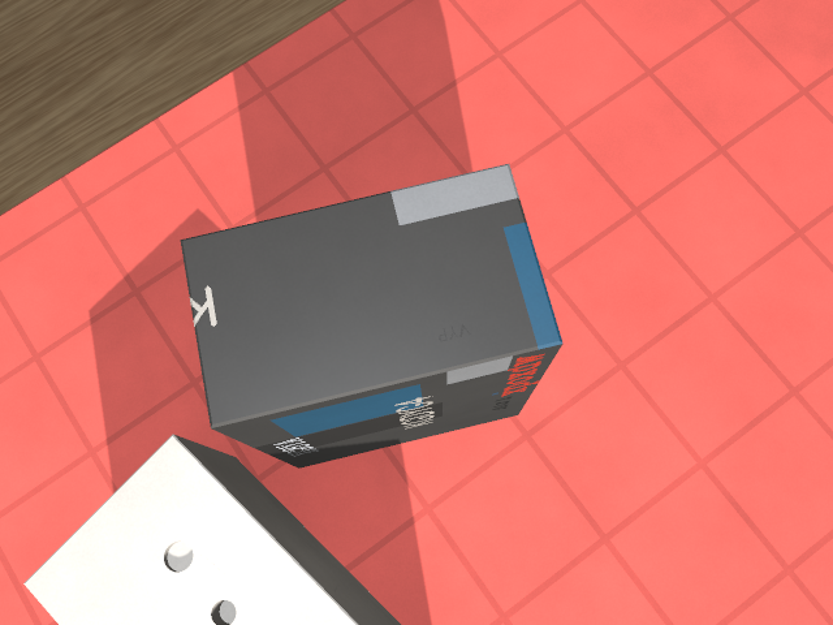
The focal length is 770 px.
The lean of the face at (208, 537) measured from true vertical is 90 deg.
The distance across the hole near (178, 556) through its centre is 1cm.
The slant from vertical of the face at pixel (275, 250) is 90 deg.
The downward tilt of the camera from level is 74 deg.
